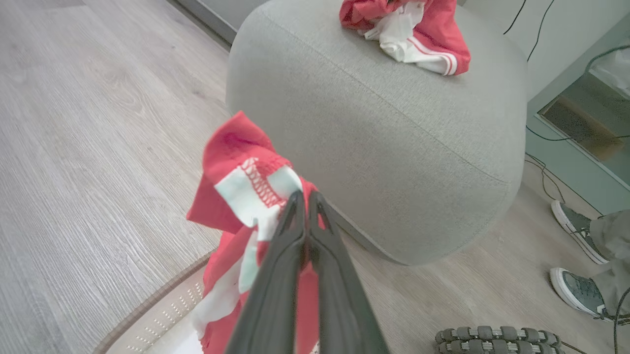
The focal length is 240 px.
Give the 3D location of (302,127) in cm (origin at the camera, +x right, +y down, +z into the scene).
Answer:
(-1.9, -7.3, 41.9)

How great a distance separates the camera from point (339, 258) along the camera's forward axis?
0.073 m

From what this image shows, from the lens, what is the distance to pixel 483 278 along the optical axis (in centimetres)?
64.0

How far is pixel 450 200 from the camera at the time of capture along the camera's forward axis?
34.3 centimetres

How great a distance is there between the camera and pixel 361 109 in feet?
1.155

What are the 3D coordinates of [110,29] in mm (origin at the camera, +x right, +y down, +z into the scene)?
(-661, -457, 751)

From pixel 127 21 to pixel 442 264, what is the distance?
125.8 cm

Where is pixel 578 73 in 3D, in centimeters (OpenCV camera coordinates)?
(115.7, -41.9, 98.3)

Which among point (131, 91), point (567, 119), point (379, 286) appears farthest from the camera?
point (567, 119)

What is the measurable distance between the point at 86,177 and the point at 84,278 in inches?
8.09

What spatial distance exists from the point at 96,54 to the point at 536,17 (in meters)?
1.806

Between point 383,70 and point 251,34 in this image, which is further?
point 251,34

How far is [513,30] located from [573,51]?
288 millimetres

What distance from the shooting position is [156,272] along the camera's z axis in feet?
1.370

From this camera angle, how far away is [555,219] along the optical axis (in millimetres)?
944

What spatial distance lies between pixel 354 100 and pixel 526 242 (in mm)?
879

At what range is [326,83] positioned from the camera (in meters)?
0.366

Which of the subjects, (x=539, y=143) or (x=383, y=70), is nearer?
(x=383, y=70)

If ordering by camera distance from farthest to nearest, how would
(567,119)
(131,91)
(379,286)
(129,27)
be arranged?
(567,119), (129,27), (131,91), (379,286)

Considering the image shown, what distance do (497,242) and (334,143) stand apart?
27.98 inches

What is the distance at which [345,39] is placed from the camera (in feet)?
1.246

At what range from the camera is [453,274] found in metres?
0.617

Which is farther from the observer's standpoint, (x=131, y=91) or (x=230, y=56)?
(x=131, y=91)
